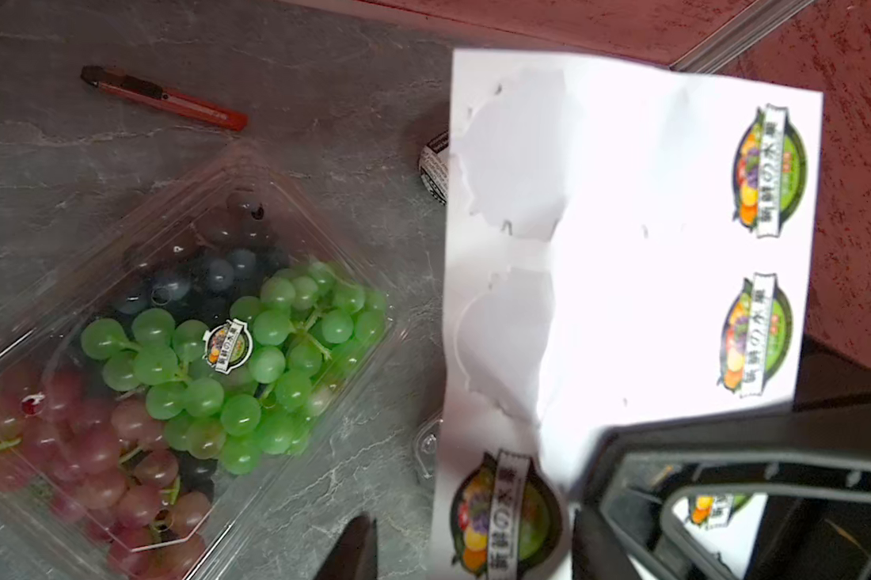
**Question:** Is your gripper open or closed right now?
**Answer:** It looks open.

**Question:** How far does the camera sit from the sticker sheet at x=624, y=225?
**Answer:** 8.6 centimeters

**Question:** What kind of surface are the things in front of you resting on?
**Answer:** A grey, marble-patterned surface.

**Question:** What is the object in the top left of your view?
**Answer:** It is a red box cutter with a dark end.

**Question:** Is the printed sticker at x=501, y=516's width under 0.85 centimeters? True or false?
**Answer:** false

